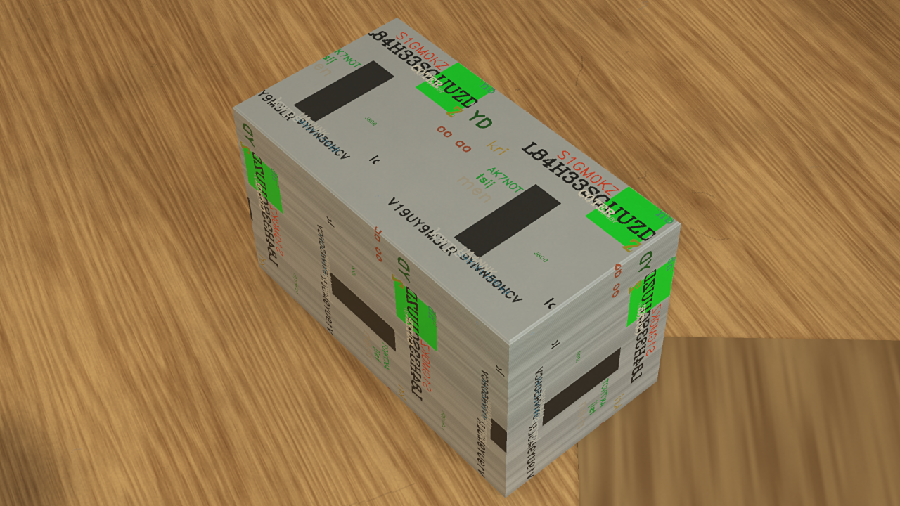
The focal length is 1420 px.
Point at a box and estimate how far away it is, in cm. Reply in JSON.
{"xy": [458, 248], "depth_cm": 39.7}
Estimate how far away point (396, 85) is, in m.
0.444
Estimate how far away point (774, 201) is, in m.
0.513
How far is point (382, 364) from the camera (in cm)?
45.0
